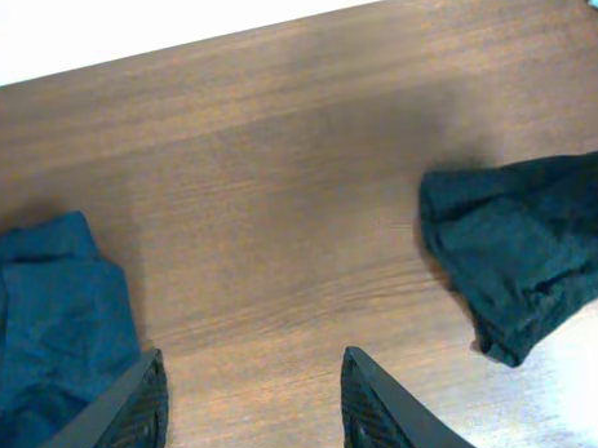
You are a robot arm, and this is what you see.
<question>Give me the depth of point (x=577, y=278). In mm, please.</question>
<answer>500 millimetres</answer>
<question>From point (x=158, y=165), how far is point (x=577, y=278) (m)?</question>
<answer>0.520 metres</answer>
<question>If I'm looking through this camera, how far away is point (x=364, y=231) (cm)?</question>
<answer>53.4 centimetres</answer>
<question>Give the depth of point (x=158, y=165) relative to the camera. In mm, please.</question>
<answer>543 millimetres</answer>
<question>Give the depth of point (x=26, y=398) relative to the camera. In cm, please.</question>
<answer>43.9 centimetres</answer>
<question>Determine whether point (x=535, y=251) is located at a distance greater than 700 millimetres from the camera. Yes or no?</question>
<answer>No</answer>
